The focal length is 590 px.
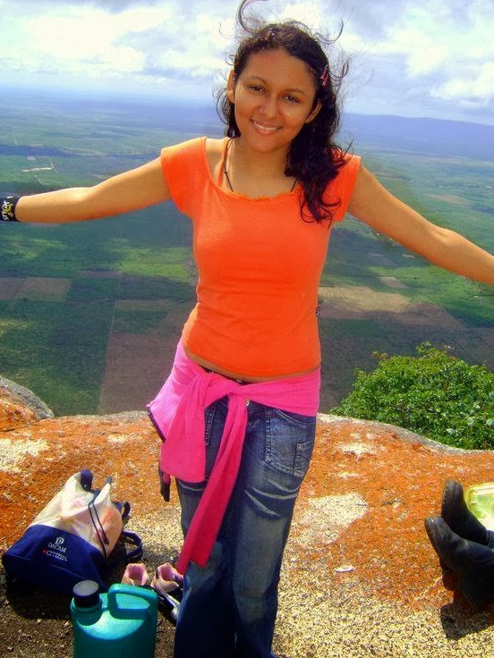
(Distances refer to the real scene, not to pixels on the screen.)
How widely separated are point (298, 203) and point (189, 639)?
77.4 inches

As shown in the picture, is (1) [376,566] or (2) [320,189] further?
(1) [376,566]

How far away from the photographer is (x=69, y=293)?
56108mm

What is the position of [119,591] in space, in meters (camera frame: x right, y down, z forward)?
(-0.59, 1.22, 2.78)

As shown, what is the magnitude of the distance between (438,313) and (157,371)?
1151 inches

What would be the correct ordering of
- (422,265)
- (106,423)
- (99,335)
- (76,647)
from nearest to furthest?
1. (76,647)
2. (106,423)
3. (99,335)
4. (422,265)

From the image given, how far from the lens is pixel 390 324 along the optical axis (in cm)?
5118

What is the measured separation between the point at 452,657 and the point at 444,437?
296 inches

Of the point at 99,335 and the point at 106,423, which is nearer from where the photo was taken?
the point at 106,423

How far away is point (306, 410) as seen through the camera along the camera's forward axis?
93.8 inches

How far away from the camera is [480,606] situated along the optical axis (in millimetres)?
3137

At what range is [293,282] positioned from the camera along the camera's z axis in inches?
88.3

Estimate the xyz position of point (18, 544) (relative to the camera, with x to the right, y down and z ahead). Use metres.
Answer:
(-1.27, 1.19, 3.31)

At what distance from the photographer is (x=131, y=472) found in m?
4.71

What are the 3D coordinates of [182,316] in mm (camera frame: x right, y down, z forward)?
(-5613, -1054, 51446)

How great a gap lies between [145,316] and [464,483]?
48146 mm

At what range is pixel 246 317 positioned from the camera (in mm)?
2297

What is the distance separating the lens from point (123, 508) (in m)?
3.96

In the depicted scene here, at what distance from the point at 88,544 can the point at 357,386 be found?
12217mm

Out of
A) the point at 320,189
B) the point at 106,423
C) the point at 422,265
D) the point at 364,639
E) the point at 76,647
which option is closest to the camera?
the point at 320,189

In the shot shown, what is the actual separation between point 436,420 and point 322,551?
7.81 meters

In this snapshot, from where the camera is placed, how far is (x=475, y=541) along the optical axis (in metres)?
3.24

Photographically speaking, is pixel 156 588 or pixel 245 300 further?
pixel 156 588
